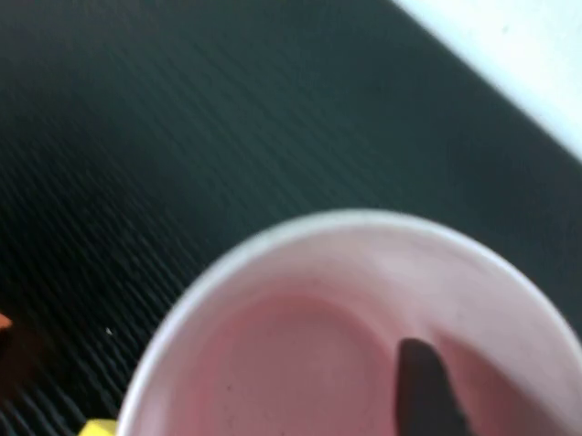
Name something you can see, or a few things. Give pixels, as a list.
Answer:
- pink cup [300, 365]

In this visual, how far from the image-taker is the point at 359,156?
21.3cm

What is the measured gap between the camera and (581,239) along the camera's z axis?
0.21 meters

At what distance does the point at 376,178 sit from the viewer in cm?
21.1

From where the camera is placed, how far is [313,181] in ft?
0.67

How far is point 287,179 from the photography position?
20.2cm

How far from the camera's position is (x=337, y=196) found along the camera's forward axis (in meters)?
0.20

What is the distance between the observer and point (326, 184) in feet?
0.67
